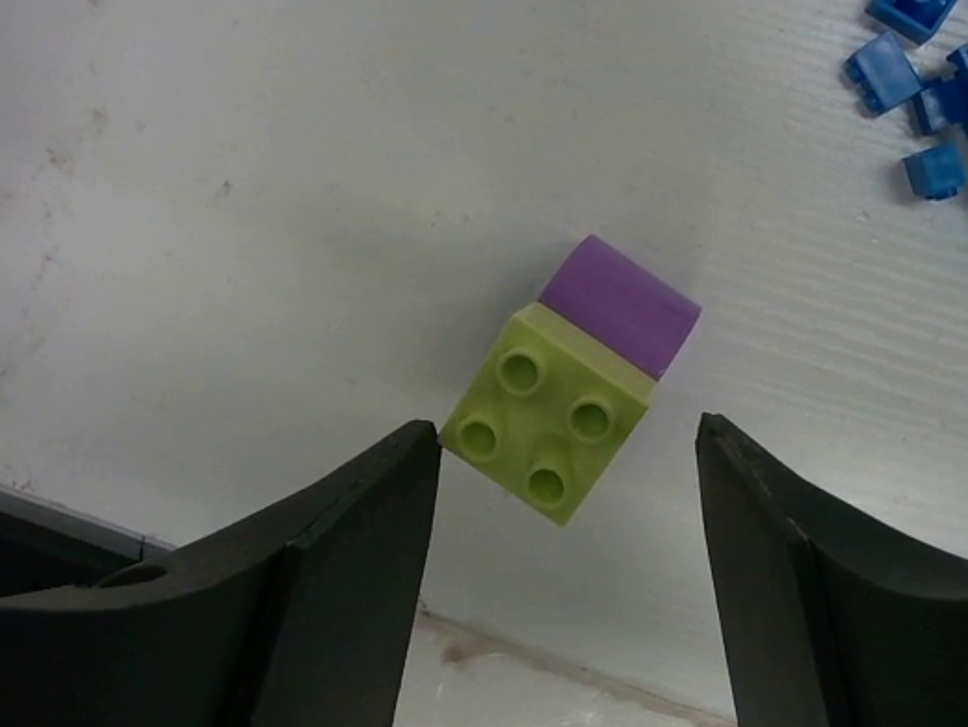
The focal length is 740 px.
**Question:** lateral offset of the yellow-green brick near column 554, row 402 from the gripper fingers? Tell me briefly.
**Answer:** It's 0.2 centimeters to the left.

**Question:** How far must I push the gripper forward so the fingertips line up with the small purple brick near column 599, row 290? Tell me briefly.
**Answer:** 2.6 centimeters along the approach axis.

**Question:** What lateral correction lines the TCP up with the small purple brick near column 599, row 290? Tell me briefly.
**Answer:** Just about 0.7 centimeters to the right.

